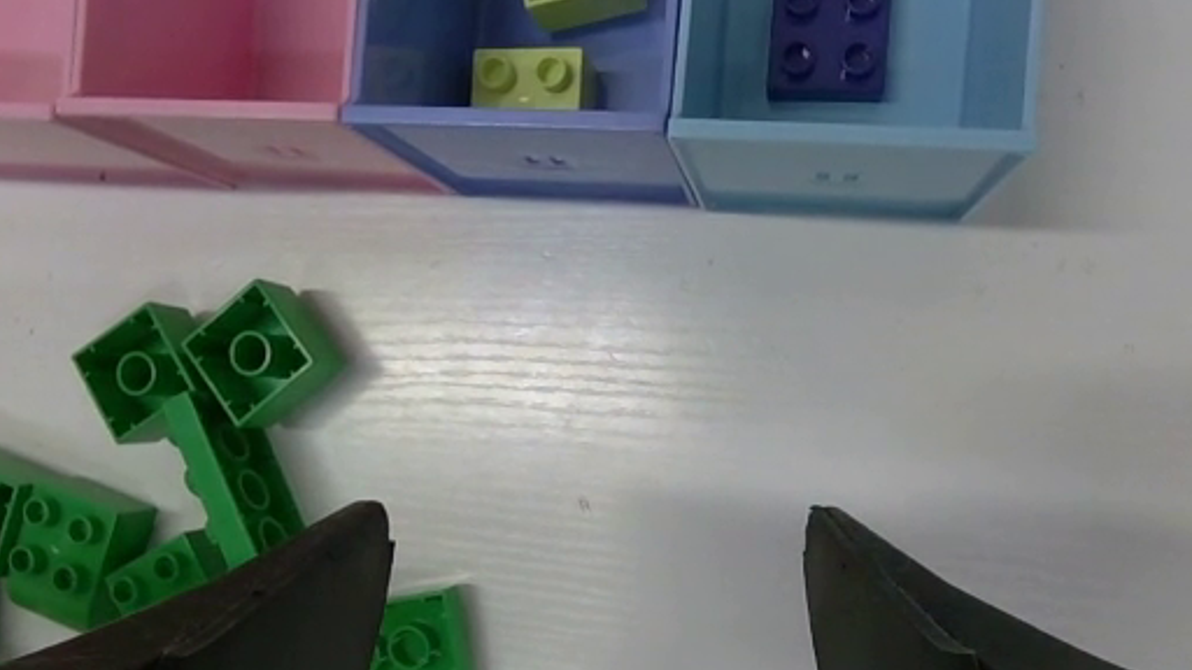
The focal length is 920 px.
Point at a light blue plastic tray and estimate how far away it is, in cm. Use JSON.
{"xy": [925, 152], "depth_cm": 18.8}
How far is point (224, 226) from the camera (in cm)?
29.0
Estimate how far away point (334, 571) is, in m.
0.123
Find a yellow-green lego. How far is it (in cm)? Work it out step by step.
Position in the image: (527, 75)
Edge pixels: (473, 77), (594, 77)
Apparent size = 594 - 473 = 121 px
Actual size ≈ 3.3 cm
Depth = focal length × actual size / apparent size = 920 × 3.3 / 121 = 25.1 cm
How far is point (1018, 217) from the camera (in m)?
0.249
